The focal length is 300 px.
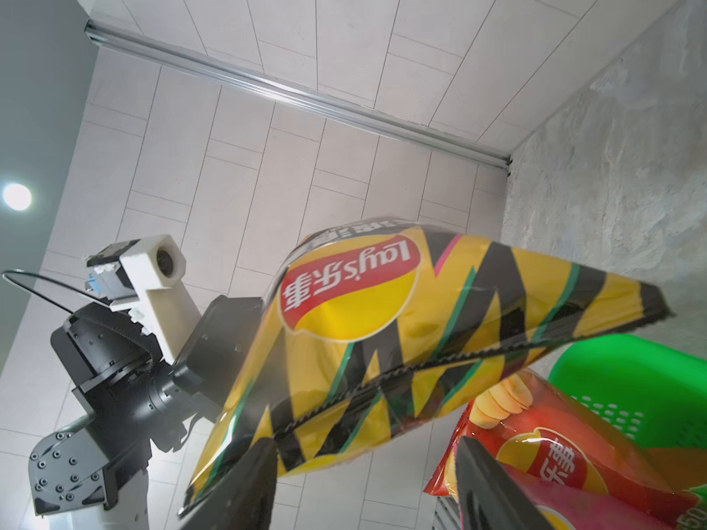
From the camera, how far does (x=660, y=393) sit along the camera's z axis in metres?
0.241

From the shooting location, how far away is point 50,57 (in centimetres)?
60.7

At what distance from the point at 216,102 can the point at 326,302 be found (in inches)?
30.19

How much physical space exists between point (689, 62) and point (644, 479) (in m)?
0.411

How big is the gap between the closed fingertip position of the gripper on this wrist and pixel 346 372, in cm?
2.4

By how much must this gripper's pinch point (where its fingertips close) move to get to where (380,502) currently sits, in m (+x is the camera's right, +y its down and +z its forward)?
(0.057, 0.433, 0.535)

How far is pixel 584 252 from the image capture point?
0.408 m

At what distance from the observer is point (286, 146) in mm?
718

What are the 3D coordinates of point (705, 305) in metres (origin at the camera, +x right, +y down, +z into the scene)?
(0.323, 0.034, 0.256)

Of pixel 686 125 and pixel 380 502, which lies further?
pixel 380 502

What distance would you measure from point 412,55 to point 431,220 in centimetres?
31.7

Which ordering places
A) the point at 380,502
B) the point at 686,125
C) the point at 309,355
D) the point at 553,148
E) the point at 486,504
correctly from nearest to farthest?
the point at 486,504 < the point at 309,355 < the point at 686,125 < the point at 553,148 < the point at 380,502

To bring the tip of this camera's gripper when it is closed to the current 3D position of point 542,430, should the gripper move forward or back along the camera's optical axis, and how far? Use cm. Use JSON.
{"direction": "forward", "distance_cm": 13.0}

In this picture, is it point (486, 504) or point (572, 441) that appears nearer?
point (486, 504)

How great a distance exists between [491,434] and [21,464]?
876 mm

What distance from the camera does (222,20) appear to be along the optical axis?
0.591 metres

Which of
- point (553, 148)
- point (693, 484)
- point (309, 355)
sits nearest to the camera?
point (309, 355)

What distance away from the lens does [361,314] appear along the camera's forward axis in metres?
0.103

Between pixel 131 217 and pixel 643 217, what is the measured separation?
0.891 m

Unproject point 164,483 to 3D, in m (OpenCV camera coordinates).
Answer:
(-0.386, 0.417, 0.602)

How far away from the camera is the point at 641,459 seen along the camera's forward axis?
0.643 feet

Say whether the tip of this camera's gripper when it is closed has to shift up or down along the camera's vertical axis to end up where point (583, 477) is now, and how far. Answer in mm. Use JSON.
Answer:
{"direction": "down", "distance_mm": 89}

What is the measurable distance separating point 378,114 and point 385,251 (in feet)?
2.222

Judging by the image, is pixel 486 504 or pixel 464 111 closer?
pixel 486 504

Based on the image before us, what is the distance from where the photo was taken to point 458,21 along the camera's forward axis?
470 mm

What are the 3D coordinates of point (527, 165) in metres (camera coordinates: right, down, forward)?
(0.358, -0.187, 0.602)

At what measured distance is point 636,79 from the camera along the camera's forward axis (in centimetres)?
39.1
